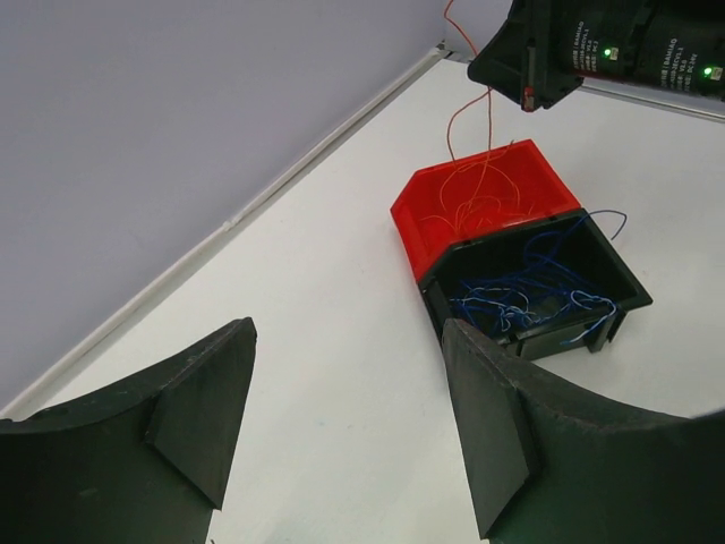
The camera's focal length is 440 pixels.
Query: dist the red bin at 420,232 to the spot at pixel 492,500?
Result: 44 cm
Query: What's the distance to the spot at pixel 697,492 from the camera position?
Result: 4 cm
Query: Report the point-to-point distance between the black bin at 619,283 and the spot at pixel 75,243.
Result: 58 cm
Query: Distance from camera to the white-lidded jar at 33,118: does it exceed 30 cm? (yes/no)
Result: not in frame
